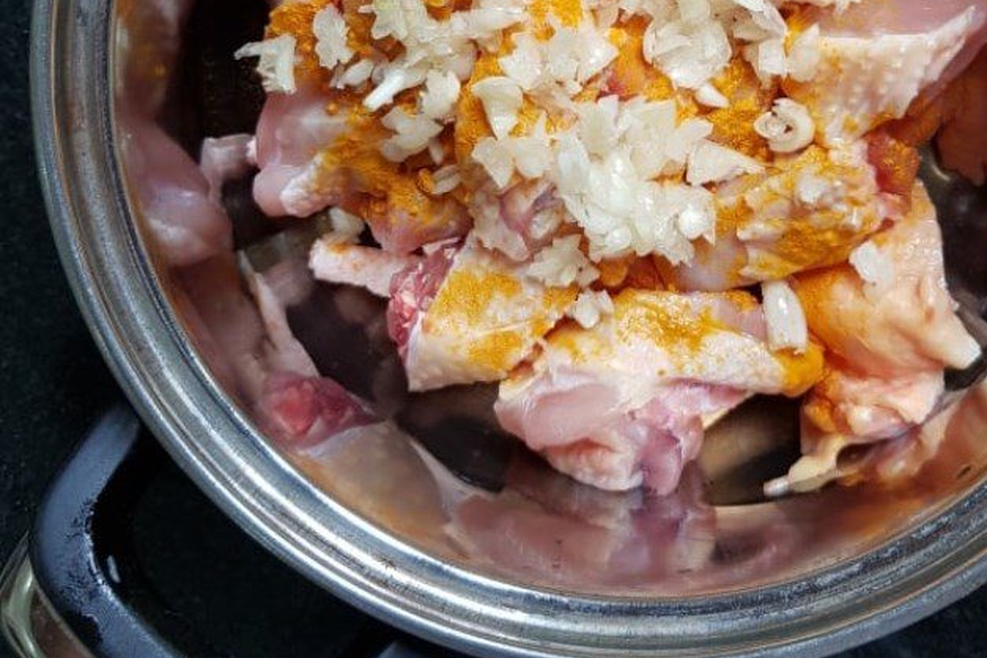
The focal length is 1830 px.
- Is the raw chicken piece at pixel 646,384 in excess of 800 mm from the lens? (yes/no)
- No.
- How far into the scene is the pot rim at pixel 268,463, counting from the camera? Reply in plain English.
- Around 379 mm.
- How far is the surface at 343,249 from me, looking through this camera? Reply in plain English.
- Depth: 414 mm.
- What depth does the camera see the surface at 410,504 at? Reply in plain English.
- 395 mm, roughly.
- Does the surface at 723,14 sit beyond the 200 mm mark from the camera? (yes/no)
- Yes.
